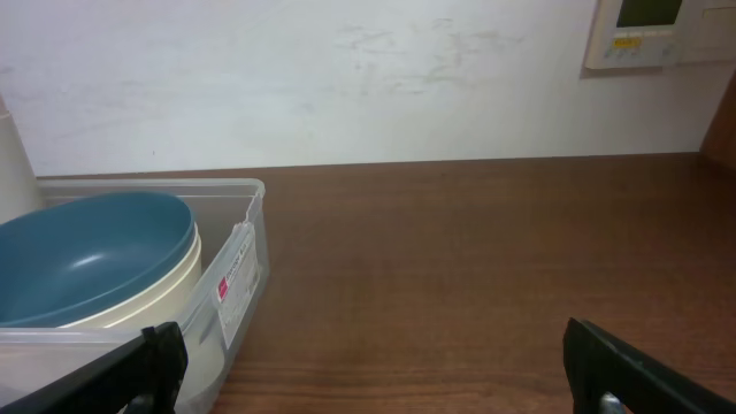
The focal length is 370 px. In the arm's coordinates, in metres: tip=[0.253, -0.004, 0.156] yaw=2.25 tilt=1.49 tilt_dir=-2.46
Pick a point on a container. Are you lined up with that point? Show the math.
Container: pixel (44, 352)
Where the gripper would land if it went straight down: below the picture
Gap right in the picture ≈ -0.173 m
Gap up in the picture ≈ 0.065 m
Picture right, in the arm's axes = (cos(yaw), sin(yaw)) = (cos(2.25), sin(2.25)) = (-0.628, 0.778)
Picture up, in the arm's axes = (-sin(yaw), cos(yaw)) = (-0.778, -0.628)
Move = gap right × picture right + gap up × picture up = -0.173 × (-0.628, 0.778) + 0.065 × (-0.778, -0.628) = (0.058, -0.175) m
Goal = tip + move = (0.253, -0.004) + (0.058, -0.175) = (0.311, -0.179) m
Distance to move = √(0.058² + (-0.175)²) = 0.184 m
Lined up (within 0.02 m)? 0.184 ≥ 0.02, so no
